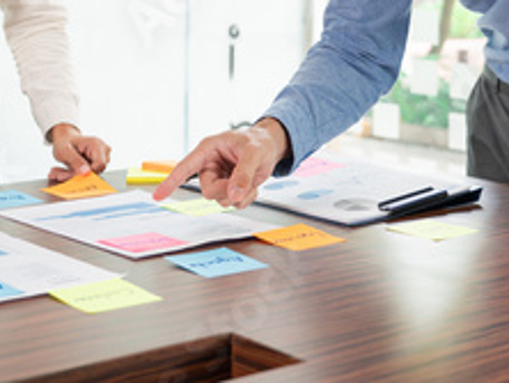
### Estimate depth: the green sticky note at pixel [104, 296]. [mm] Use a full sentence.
The depth of the green sticky note at pixel [104, 296] is 1366 mm.

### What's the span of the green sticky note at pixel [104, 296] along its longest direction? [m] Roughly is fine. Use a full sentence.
At full length, the green sticky note at pixel [104, 296] measures close to 0.09 m.

